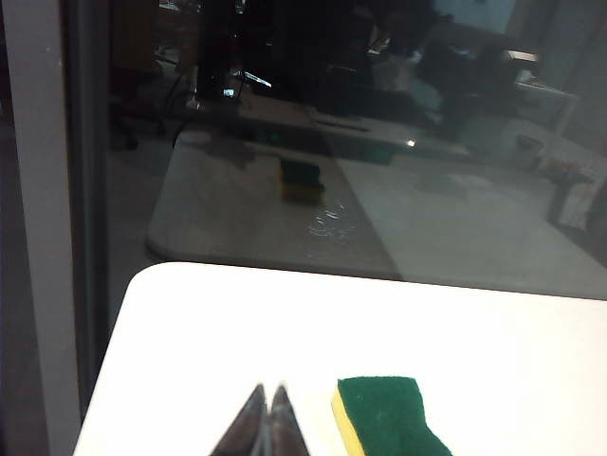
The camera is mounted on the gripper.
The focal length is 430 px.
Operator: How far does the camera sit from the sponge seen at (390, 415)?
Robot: Relative to the camera, the sponge seen at (390, 415) sits at a depth of 31.7cm.
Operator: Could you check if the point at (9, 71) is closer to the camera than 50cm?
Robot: Yes
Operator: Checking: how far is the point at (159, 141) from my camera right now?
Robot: Seen from the camera, the point at (159, 141) lies at a depth of 42.8cm.
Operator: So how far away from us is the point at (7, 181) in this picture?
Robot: Looking through the camera, the point at (7, 181) is about 36.1cm away.
